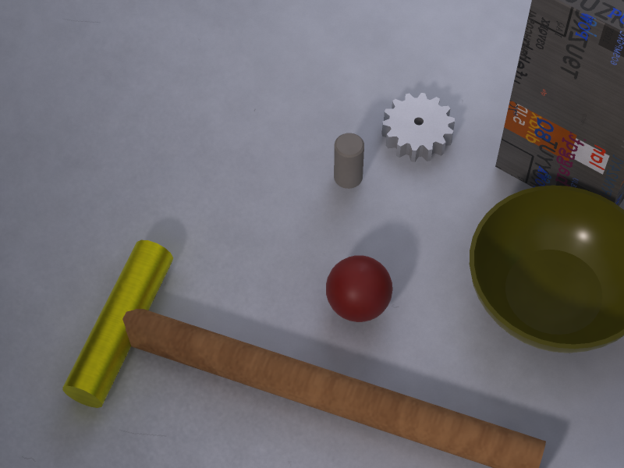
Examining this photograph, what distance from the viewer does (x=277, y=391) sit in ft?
2.415

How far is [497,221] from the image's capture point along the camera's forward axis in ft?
2.567

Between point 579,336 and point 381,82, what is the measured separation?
0.798 ft

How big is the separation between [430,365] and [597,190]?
161 mm

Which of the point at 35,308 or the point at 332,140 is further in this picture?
the point at 332,140

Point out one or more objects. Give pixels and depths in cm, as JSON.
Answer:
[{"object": "gear", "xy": [418, 127], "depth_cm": 84.1}, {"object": "bowl", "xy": [552, 267], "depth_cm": 79.3}]

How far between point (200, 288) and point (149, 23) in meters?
0.235

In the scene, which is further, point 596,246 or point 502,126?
point 502,126

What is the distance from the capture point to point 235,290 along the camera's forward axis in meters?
0.791

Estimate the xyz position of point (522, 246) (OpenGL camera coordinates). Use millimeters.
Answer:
(140, -8, -798)

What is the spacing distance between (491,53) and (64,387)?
399mm

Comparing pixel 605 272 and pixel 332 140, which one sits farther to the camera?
pixel 332 140

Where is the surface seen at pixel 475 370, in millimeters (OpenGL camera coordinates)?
(104, -87, -760)

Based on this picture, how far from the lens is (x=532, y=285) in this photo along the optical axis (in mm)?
787

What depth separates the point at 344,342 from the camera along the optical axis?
0.771 metres

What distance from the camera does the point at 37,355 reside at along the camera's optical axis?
30.22 inches

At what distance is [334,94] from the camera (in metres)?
0.874

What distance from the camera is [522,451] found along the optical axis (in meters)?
0.705
